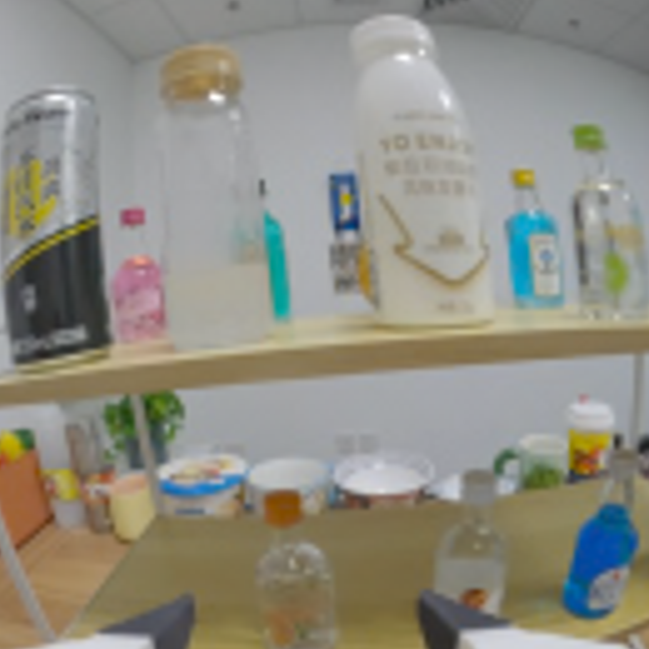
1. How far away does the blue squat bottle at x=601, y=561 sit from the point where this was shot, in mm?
170
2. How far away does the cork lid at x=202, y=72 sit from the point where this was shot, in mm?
167
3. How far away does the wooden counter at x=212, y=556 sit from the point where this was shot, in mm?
290
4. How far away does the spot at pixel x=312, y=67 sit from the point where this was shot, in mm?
1924
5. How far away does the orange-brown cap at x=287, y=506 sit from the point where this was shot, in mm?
183
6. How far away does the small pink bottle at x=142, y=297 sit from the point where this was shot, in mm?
279
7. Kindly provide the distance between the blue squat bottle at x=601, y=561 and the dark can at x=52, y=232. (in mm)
317
